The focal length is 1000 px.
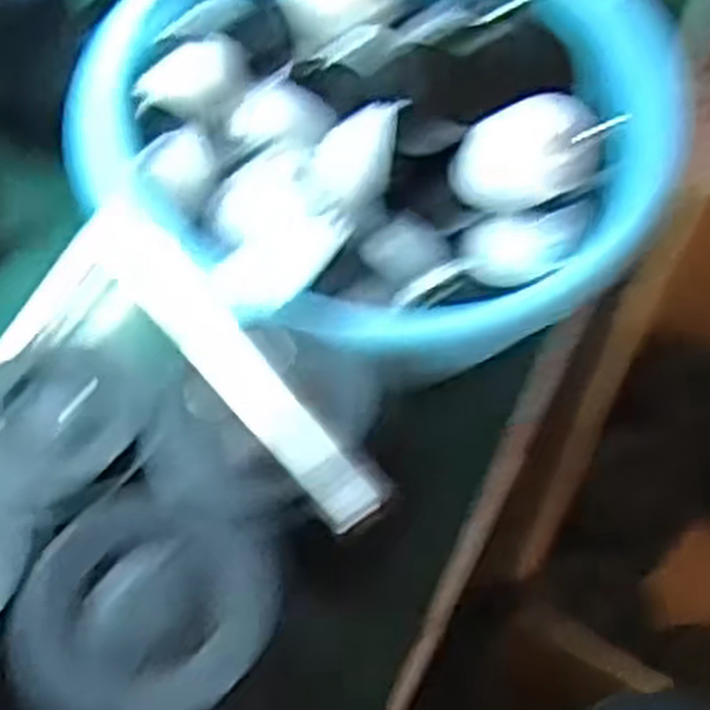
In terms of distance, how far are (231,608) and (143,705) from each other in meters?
0.060

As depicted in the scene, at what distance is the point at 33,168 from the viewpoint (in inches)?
31.09

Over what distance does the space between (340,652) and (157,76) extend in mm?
401

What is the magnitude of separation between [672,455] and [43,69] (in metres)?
0.774

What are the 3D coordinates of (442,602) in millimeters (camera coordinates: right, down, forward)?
(61, 173, 686)

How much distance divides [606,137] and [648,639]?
596 mm

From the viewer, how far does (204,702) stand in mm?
447

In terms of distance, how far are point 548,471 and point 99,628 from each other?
1.301 feet

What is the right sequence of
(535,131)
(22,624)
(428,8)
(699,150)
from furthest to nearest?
(699,150)
(428,8)
(535,131)
(22,624)

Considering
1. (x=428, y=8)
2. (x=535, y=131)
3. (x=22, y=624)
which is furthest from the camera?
(x=428, y=8)

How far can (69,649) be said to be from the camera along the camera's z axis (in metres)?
0.459

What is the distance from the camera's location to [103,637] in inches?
18.25

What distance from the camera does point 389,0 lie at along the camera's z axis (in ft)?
2.417

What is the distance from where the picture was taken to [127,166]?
0.676 m

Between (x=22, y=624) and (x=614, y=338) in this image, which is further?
(x=614, y=338)

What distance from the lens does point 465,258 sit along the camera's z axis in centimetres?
71.6

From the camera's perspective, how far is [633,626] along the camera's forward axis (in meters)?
1.048

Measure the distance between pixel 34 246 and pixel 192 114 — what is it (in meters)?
0.209

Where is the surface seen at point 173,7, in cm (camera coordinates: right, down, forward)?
(-12.3, -23.4, 70.6)

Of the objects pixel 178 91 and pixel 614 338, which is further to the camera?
pixel 614 338

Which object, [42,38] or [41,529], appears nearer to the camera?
[41,529]

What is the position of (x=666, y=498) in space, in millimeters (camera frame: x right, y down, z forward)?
(358, 165, 1139)

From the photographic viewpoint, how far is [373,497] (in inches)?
17.11
